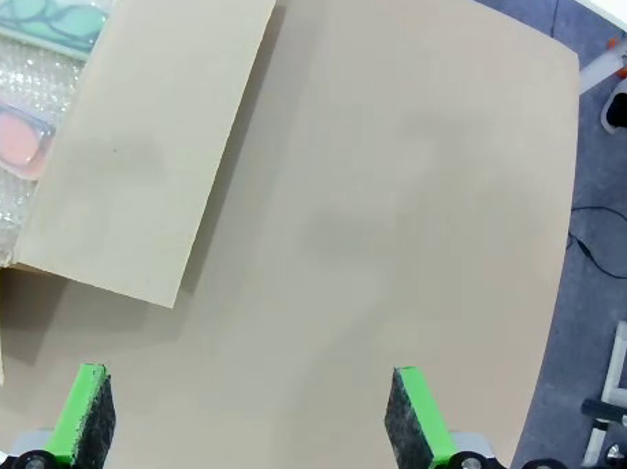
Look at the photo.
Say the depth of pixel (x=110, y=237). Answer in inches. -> ~13.7 in
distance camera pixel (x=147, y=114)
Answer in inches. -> ~14.1 in
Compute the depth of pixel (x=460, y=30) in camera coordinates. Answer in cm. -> ~49.7 cm
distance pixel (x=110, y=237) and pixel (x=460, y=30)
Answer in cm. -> ~41.3 cm
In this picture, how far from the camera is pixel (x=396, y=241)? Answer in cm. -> ~45.1 cm
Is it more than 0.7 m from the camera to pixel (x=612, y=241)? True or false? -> true
